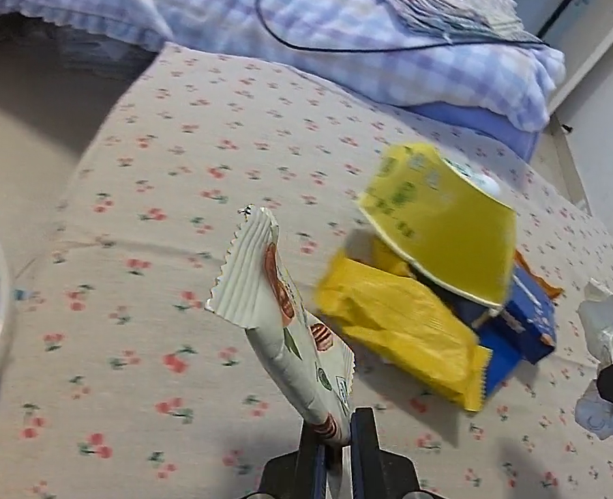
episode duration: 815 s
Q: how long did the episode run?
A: 815 s
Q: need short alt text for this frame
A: Gripper holding a white snack packet over a cherry-print cloth
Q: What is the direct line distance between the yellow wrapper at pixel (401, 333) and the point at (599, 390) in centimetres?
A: 13.5 centimeters
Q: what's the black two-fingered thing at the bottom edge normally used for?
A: gripping and picking up objects
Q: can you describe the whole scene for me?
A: A black gripper is holding a crumpled white packet above a pale cloth printed with small red cherries. To the right is a pile with a yellow cup-like item, a yellow wrapper and something blue. Blue-and-white checked fabric with a dark cable across it is at the back.
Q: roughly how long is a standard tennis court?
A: about 23.8 m (78 ft)
